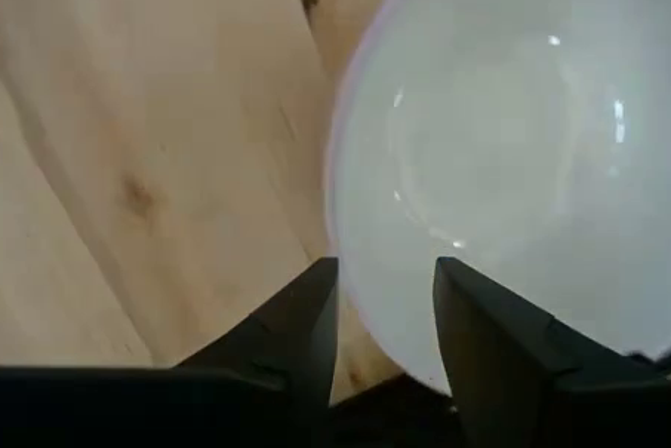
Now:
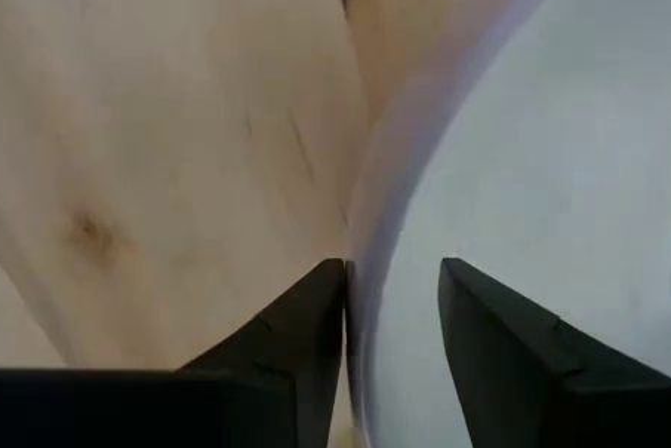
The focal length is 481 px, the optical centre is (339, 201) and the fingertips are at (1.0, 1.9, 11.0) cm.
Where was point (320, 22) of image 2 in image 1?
[290, 33]
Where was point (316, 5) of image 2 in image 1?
[285, 19]
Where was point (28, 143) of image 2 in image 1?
[91, 130]
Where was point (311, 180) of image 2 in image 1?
[293, 141]
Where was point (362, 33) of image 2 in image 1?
[322, 39]
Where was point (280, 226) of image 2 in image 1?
[273, 181]
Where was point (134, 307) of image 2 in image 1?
[171, 253]
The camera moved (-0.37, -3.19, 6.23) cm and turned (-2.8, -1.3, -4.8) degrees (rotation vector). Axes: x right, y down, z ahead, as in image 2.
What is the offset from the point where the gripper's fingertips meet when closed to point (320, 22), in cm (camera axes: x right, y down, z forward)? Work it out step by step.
In image 1: (290, 33)
Lens distortion: small
Corrected for the turn = (290, 33) rotated by (2.8, 1.3, 4.8) degrees = (316, 3)
Shift in y = 3 − 22 = -19 px
Pixels from centre = 3 − 201 = -198 px
Depth = (focal length × move down − pixels from centre × move ahead) ÷ shift = (481 × (-3.19) − (-198) × 6.23) ÷ (-19) = (-1534.39 − (-1233.54)) ÷ (-19) = -300.85 ÷ (-19) = 15.8 cm
Right of the camera = (x − centre x) × depth ÷ focal length = (320 − 339) × 15.8 ÷ 481 = -0.6 cm
Down from the camera = (y − centre y) × depth ÷ focal length = (22 − 201) × 15.8 ÷ 481 = -5.9 cm
Offset = (right, down, depth) − fingertips = (-0.6, -5.9, 15.8) − (1.0, 1.9, 11.0) = (-1.6, -7.8, 4.8) cm
Would the fingertips close on that exact spot? no
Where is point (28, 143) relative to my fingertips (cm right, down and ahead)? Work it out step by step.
In image 1: (91, 130)
Lens distortion: small
Corrected for the turn = (91, 130) rotated by (2.8, 1.3, 4.8) degrees = (110, 87)
Shift in x = 110 − 28 = 82 px
Pixels from centre = 110 − 339 = -229 px
Depth = (focal length × move right − pixels from centre × move ahead) ÷ shift = (481 × (-0.37) − (-229) × 6.23) ÷ 82 = (-177.97 − (-1426.67)) ÷ 82 = 1248.7 ÷ 82 = 15.2 cm
Right of the camera = (x − centre x) × depth ÷ focal length = (28 − 339) × 15.2 ÷ 481 = -9.8 cm
Down from the camera = (y − centre y) × depth ÷ focal length = (143 − 201) × 15.2 ÷ 481 = -1.8 cm
Offset = (right, down, depth) − fingertips = (-9.8, -1.8, 15.2) − (1.0, 1.9, 11.0) = (-10.8, -3.7, 4.2) cm
Would the fingertips close on that exact spot? no
